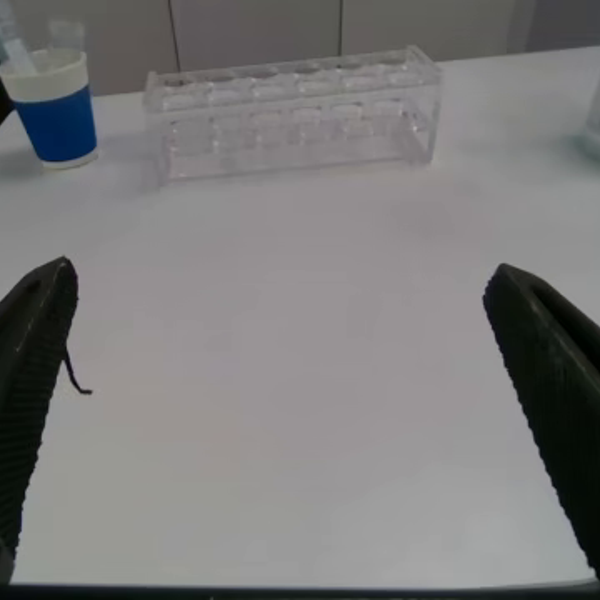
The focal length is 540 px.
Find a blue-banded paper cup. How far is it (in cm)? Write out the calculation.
Pixel: (49, 94)
Edge pixels: (40, 52), (54, 168)
Apparent span = √((54 − 40)² + (168 − 52)²) = 117 px
Physical span ≈ 10.2 cm
Distance = focal length × physical span / apparent span = 540 × 10.2 / 117 = 47.1 cm
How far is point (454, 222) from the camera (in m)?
0.389
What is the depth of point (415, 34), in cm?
117.8
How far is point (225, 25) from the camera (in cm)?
125.9
